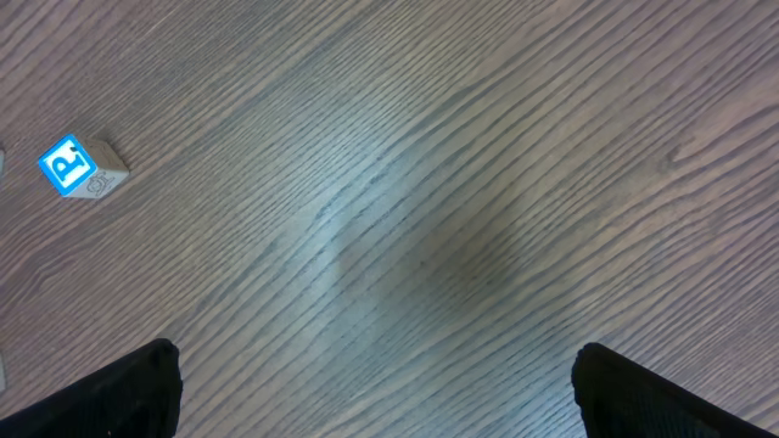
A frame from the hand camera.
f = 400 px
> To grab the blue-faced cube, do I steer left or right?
left
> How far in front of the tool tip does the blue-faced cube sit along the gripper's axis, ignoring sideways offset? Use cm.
16.7 cm
